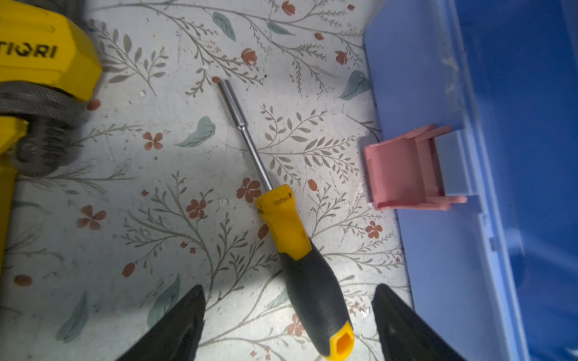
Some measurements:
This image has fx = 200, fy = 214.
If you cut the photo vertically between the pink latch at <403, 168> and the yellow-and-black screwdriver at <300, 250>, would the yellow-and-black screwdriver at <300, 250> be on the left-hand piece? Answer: yes
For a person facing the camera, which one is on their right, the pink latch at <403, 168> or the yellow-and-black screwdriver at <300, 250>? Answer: the yellow-and-black screwdriver
